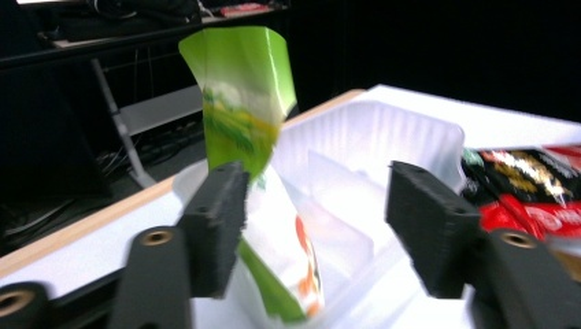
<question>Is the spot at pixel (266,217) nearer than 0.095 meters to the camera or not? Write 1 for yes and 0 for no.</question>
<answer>0</answer>
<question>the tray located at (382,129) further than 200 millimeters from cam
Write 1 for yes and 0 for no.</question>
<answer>1</answer>
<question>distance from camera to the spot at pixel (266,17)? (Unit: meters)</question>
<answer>roughly 1.228 meters</answer>
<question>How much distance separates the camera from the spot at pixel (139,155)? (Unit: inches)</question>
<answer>roughly 72.3 inches</answer>
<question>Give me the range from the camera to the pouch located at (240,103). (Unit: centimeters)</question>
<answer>roughly 16.5 centimeters</answer>
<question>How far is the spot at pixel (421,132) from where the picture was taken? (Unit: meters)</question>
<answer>roughly 0.300 meters</answer>
